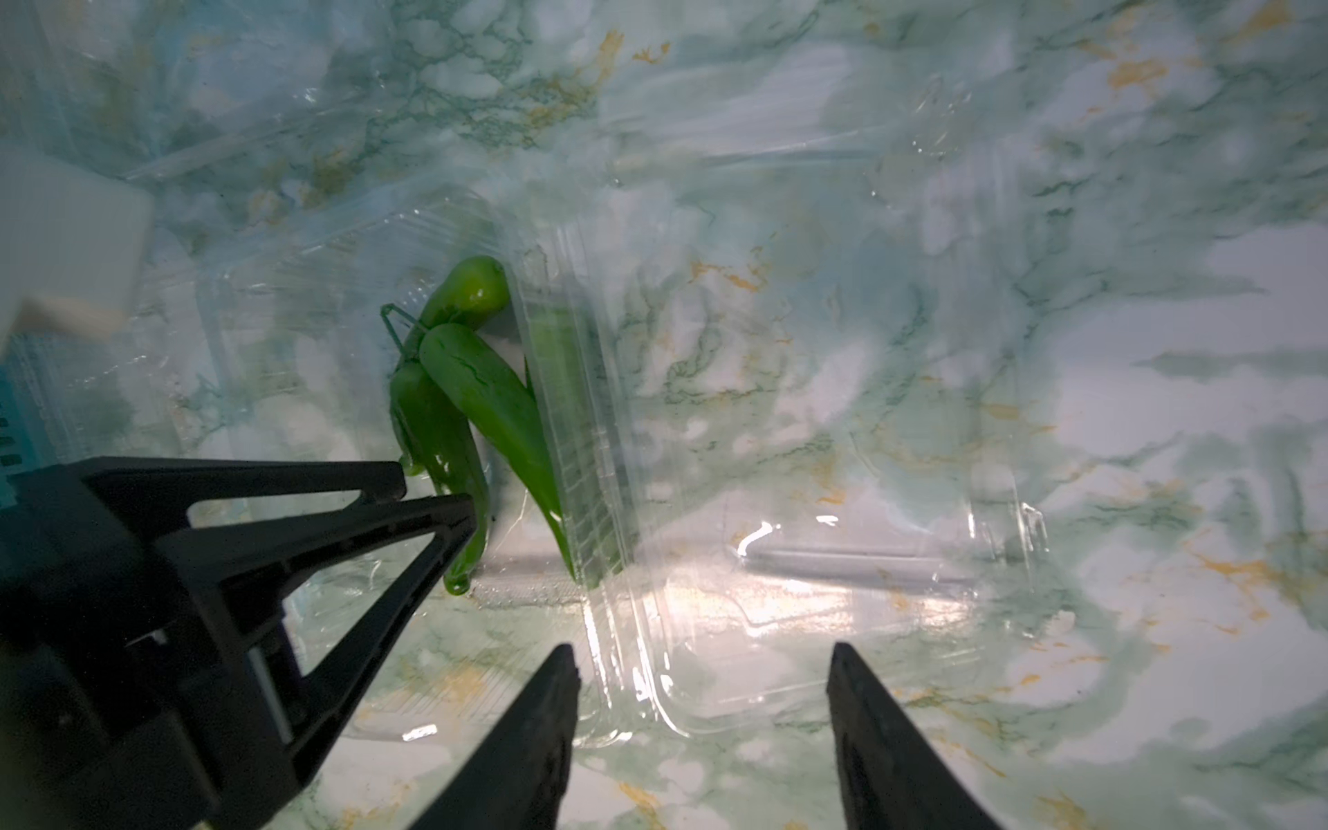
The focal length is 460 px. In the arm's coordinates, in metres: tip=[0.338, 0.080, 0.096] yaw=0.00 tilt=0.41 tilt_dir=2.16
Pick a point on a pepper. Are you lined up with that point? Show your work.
Pepper: at (431, 427)
Going straight down, the gripper lands at: (739, 521)
Gap right in the picture ~ -0.116 m
Gap up in the picture ~ 0.032 m
Picture right, in the arm's axes = (cos(yaw), sin(yaw)) = (cos(0.00), sin(0.00)) = (1.000, 0.000)
Picture up, in the arm's axes = (-sin(yaw), cos(yaw)) = (0.000, 1.000)
Move = gap right * picture right + gap up * picture up = -0.116 * (1.000, 0.000) + 0.032 * (0.000, 1.000) = (-0.116, 0.032) m
Goal = tip + move = (0.338, 0.080) + (-0.116, 0.032) = (0.222, 0.112) m
Distance to move = sqrt((-0.116)**2 + 0.032**2) = 0.120 m
Lined up (within 0.02 m)? 0.120 >= 0.02, so no
